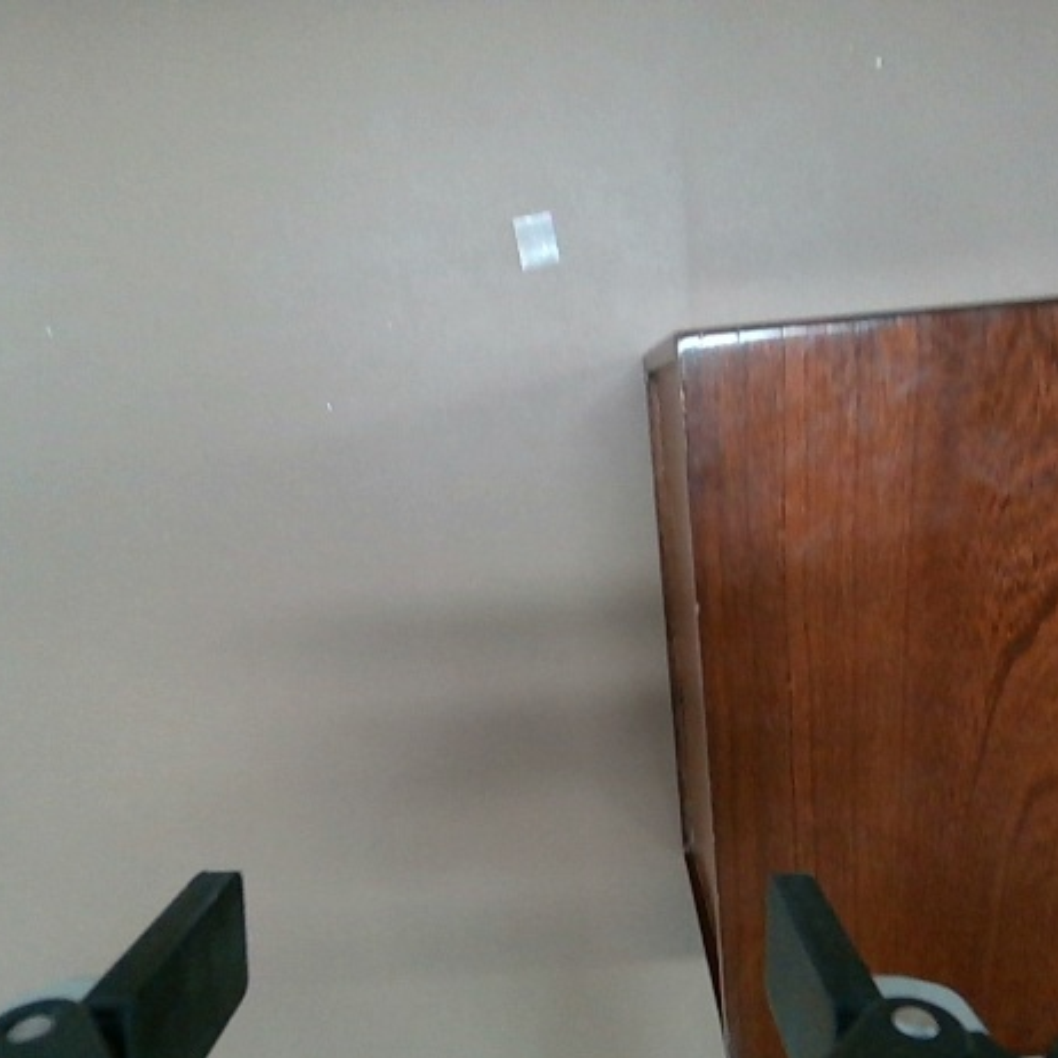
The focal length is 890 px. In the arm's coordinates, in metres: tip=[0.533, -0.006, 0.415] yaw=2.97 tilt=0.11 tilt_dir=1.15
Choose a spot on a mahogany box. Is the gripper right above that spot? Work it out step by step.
Mahogany box: pixel (981, 667)
Going straight down, the gripper lands at: (565, 527)
Gap right in the image: about 0.181 m
Gap up in the image: about -0.030 m
Image right, in the arm's axes = (cos(yaw), sin(yaw)) = (cos(2.97), sin(2.97)) = (-0.985, 0.171)
Image up, in the arm's axes = (-sin(yaw), cos(yaw)) = (-0.171, -0.985)
Move = gap right * image right + gap up * image up = 0.181 * (-0.985, 0.171) + (-0.030) * (-0.171, -0.985) = (-0.173, 0.061) m
Goal = tip + move = (0.533, -0.006) + (-0.173, 0.061) = (0.360, 0.055) m
Length of the move = sqrt((-0.173)^2 + 0.061^2) = 0.183 m
Lined up (within 0.02 m)? 0.183 >= 0.02, so no
